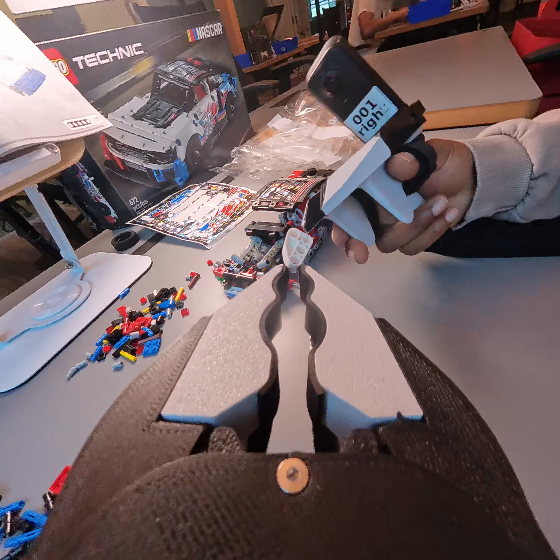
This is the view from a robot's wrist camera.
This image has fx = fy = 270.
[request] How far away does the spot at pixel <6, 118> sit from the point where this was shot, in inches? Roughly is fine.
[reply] Roughly 12 inches.
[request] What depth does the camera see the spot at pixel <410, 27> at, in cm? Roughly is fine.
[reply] Its depth is about 196 centimeters.
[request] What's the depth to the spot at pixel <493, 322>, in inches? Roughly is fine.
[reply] Looks like 8 inches.
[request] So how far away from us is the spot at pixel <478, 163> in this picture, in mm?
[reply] 222 millimeters or so.
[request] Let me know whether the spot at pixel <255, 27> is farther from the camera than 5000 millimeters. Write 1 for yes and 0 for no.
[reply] 0
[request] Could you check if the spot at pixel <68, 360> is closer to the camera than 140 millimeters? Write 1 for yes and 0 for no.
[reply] 0
